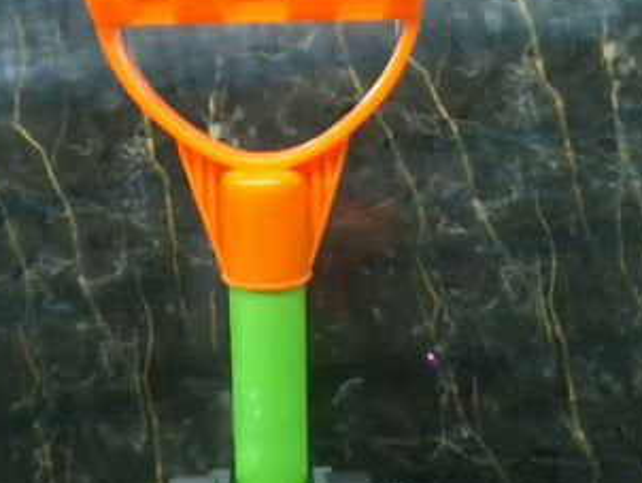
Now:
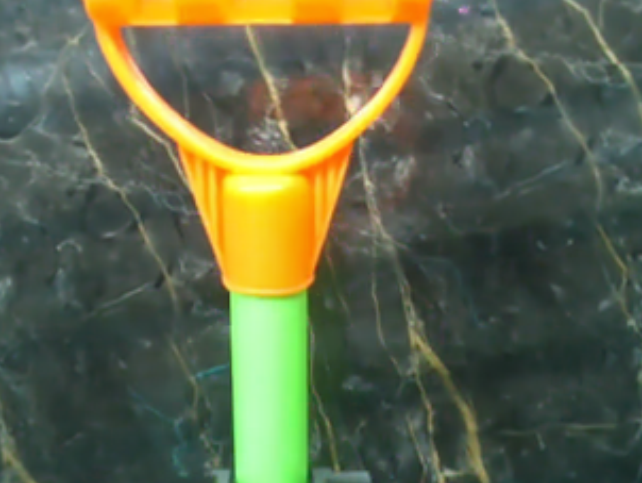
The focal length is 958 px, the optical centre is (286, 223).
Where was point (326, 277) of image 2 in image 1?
[170, 284]
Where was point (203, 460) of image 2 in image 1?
[33, 446]
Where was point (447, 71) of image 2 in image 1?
[301, 110]
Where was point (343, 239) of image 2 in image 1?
[191, 250]
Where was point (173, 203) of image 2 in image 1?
[41, 203]
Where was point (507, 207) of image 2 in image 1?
[339, 235]
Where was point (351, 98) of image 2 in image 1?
[213, 125]
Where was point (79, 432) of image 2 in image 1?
out of view
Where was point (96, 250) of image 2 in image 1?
out of view
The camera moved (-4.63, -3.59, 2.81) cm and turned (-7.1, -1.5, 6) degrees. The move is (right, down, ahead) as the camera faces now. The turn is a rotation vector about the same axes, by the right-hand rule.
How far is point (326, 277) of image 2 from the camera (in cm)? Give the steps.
Match in image 1: (170, 284)
Lens distortion: small
Corrected for the turn = (170, 284) rotated by (7.1, 1.5, -6) degrees = (196, 176)
Parallax in x = 196 - 326 = -130 px
Pixels from centre = 196 - 286 = -90 px
Depth = (focal length * move right - pixels from centre * move ahead) / parallax = (958 * (-4.63) - (-90) * 2.81) / (-130) = (-4435.54 - (-252.9)) / (-130) = -4182.64 / (-130) = 32.2 cm
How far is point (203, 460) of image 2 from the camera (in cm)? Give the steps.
Match in image 1: (33, 446)
Lens distortion: small
Corrected for the turn = (33, 446) rotated by (7.1, 1.5, -6) degrees = (83, 346)
Parallax in x = 83 - 203 = -120 px
Pixels from centre = 83 - 286 = -203 px
Depth = (focal length * move right - pixels from centre * move ahead) / parallax = (958 * (-4.63) - (-203) * 2.81) / (-120) = (-4435.54 - (-570.43)) / (-120) = -3865.11 / (-120) = 32.2 cm
